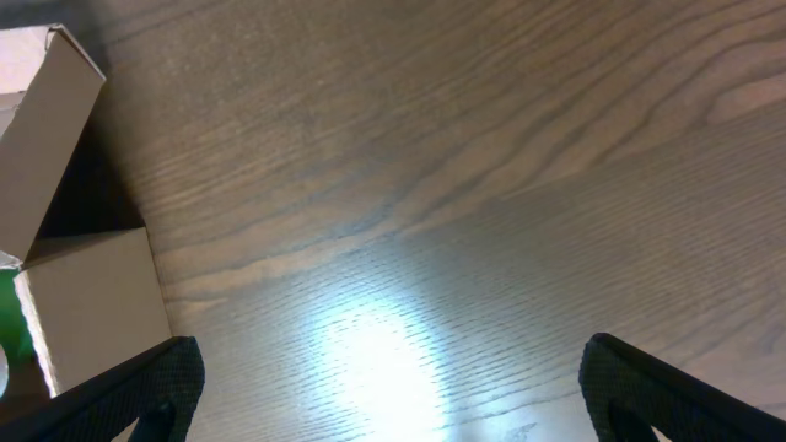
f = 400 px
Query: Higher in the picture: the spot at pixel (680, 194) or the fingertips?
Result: The spot at pixel (680, 194) is higher in the picture.
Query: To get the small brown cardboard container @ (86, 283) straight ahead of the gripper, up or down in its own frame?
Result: It's down in the gripper's frame.
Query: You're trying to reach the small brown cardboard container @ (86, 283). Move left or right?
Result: Left for the small brown cardboard container @ (86, 283).
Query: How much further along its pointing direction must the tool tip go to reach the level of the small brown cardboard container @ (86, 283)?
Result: Close to 12.7 cm.
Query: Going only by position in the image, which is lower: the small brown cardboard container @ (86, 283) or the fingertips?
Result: The fingertips are lower in the image.
